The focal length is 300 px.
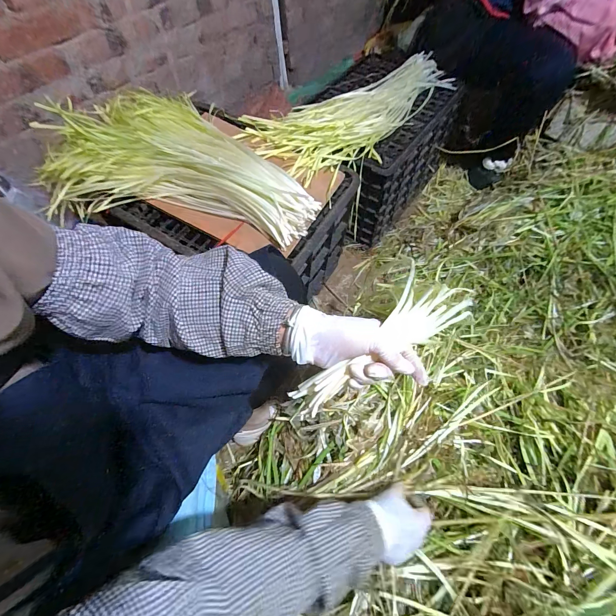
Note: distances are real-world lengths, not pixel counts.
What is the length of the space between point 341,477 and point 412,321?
299 millimetres

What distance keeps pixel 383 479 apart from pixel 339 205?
0.522 meters

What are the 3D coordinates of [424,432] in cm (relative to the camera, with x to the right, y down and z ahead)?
(19.8, 21.2, 51.2)

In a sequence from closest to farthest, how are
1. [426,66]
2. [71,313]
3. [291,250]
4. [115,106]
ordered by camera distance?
[71,313]
[291,250]
[115,106]
[426,66]

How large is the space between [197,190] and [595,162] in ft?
3.452

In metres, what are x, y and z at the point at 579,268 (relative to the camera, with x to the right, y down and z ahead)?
(0.664, -0.098, 0.740)

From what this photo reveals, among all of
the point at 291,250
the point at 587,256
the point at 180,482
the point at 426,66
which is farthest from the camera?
the point at 426,66

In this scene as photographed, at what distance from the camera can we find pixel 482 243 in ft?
2.667

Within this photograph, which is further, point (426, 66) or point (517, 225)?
point (426, 66)

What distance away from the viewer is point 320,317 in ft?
1.072

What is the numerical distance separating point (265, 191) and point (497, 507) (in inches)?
25.02

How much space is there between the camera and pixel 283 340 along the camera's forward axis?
33.0cm

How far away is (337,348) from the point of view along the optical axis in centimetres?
31.9

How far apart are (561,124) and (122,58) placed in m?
1.301

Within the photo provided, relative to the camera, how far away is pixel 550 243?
77.8 centimetres

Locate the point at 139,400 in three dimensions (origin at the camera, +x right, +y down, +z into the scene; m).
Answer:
(-0.214, 0.117, 0.383)

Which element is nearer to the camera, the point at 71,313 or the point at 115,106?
the point at 71,313

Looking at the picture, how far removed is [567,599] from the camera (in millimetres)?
381

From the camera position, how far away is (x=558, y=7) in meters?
0.724

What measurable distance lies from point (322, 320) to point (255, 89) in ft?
4.176

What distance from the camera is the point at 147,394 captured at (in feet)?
1.268

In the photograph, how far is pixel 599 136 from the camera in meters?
0.865

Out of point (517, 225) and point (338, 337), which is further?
point (517, 225)
